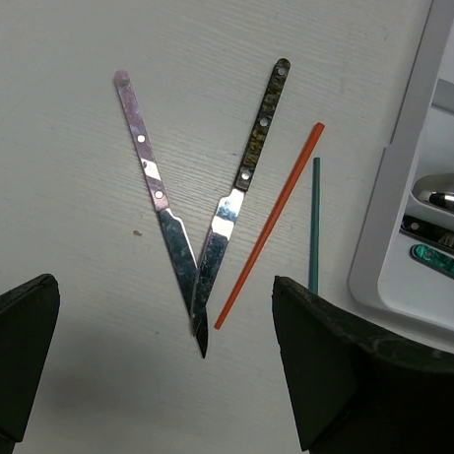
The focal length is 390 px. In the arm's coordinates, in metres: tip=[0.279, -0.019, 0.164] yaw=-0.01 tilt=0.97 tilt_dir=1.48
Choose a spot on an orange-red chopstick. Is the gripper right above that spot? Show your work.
Orange-red chopstick: at (265, 236)
Spot straight below the gripper: (148, 278)
Gap right in the image: about 0.094 m
Gap up in the image: about 0.033 m
Image right, in the arm's axes = (cos(yaw), sin(yaw)) = (cos(-0.01), sin(-0.01)) = (1.000, -0.010)
Image up, in the arm's axes = (-sin(yaw), cos(yaw)) = (0.010, 1.000)
Move = gap right * image right + gap up * image up = 0.094 * (1.000, -0.010) + 0.033 * (0.010, 1.000) = (0.094, 0.032) m
New position = tip + move = (0.279, -0.019) + (0.094, 0.032) = (0.373, 0.013) m
Length of the move = sqrt(0.094^2 + 0.032^2) = 0.099 m
Lined up (within 0.02 m)? 0.099 >= 0.02, so no
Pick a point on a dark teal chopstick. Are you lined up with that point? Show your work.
Dark teal chopstick: at (314, 227)
Spot straight below the gripper: (148, 278)
Gap right in the image: about 0.136 m
Gap up in the image: about 0.041 m
Image right, in the arm's axes = (cos(yaw), sin(yaw)) = (cos(-0.01), sin(-0.01)) = (1.000, -0.010)
Image up, in the arm's axes = (-sin(yaw), cos(yaw)) = (0.010, 1.000)
Move = gap right * image right + gap up * image up = 0.136 * (1.000, -0.010) + 0.041 * (0.010, 1.000) = (0.136, 0.040) m
New position = tip + move = (0.279, -0.019) + (0.136, 0.040) = (0.415, 0.021) m
Length of the move = sqrt(0.136^2 + 0.040^2) = 0.142 m
Lined up (within 0.02 m)? 0.142 >= 0.02, so no
